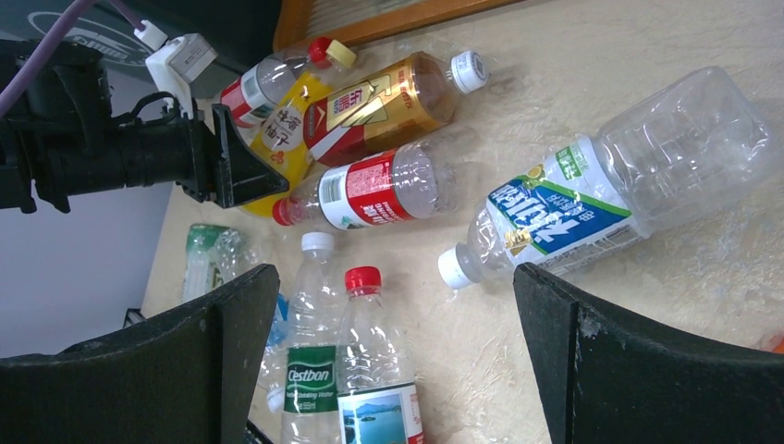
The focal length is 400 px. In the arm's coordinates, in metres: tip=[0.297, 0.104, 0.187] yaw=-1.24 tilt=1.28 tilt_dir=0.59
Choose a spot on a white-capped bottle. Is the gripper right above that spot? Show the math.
White-capped bottle: at (681, 154)
Where the gripper would land: (561, 303)
Offset right in the picture ≈ 0.088 m
Offset up in the picture ≈ 0.061 m
Picture right, in the arm's axes = (cos(yaw), sin(yaw)) = (cos(-1.24), sin(-1.24)) = (0.325, -0.946)
Picture up, in the arm's axes = (-sin(yaw), cos(yaw)) = (0.946, 0.325)
Move = offset right * picture right + offset up * picture up = 0.088 * (0.325, -0.946) + 0.061 * (0.946, 0.325) = (0.086, -0.063) m
Goal = tip + move = (0.297, 0.104) + (0.086, -0.063) = (0.383, 0.041) m
Length of the move = sqrt(0.086^2 + (-0.063)^2) = 0.107 m
Lined up (within 0.02 m)? 0.107 >= 0.02, so no
